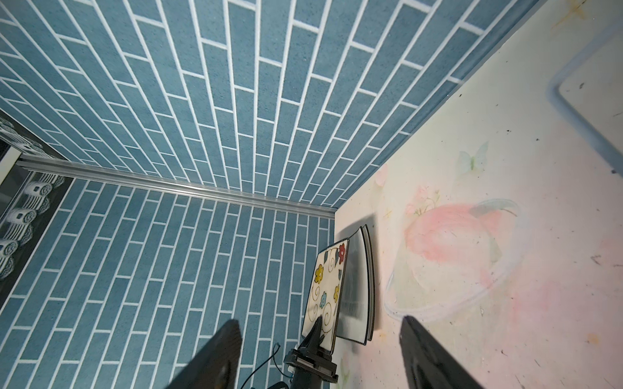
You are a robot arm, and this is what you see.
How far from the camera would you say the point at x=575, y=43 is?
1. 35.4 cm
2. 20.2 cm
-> 2
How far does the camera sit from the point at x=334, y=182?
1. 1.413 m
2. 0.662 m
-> 2
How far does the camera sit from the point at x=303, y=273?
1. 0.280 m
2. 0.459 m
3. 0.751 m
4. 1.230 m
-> 3
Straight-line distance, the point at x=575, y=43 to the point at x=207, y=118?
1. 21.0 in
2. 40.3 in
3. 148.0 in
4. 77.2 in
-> 1
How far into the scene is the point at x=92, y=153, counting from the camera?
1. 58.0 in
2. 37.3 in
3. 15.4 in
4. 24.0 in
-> 4
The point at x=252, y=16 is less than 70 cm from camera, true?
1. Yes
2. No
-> 1
